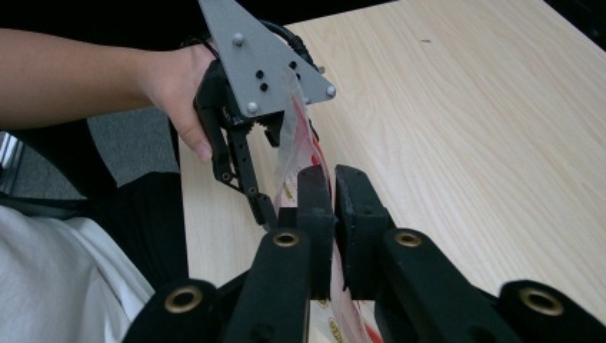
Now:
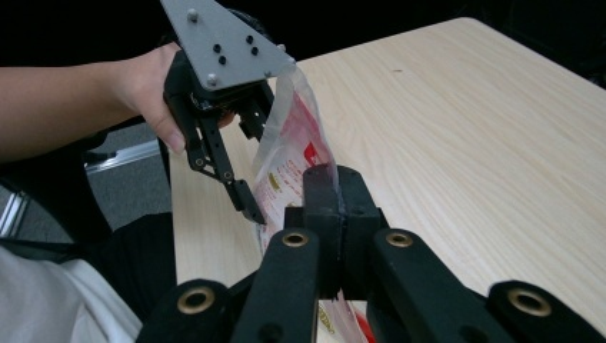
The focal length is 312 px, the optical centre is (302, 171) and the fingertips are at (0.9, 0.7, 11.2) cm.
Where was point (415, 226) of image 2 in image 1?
[426, 223]
